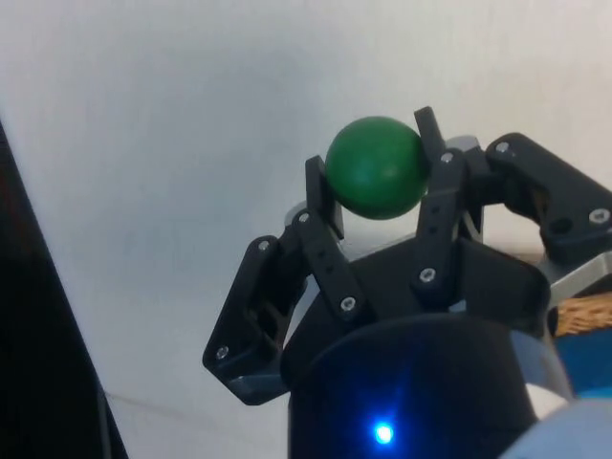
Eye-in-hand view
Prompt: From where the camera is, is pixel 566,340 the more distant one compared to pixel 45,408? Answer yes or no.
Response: No

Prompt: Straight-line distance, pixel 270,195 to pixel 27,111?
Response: 6.4 inches

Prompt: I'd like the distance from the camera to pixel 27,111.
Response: 14.6 inches

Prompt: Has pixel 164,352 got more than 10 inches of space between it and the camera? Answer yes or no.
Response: Yes

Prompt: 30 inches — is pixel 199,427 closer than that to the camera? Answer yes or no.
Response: Yes

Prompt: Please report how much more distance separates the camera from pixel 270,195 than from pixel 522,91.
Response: 2.4 inches

